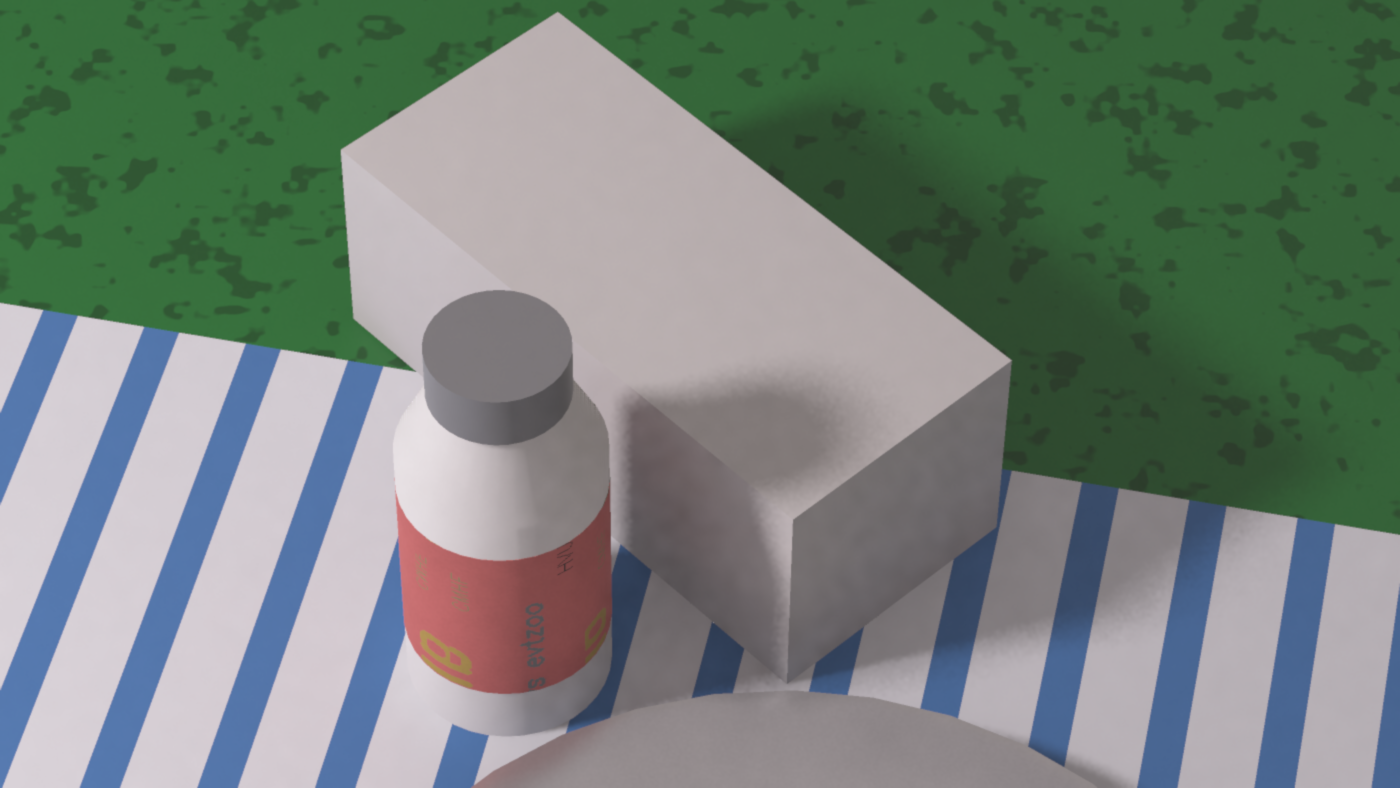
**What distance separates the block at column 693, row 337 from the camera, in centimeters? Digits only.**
94.7

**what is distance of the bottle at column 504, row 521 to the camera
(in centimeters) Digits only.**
89.3

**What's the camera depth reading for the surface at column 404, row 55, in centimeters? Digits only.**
108.2

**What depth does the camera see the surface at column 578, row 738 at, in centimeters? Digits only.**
92.9

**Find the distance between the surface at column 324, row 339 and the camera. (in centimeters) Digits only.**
102.1

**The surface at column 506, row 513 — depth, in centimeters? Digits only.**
89.3

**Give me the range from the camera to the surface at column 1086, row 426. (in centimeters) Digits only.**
100.5

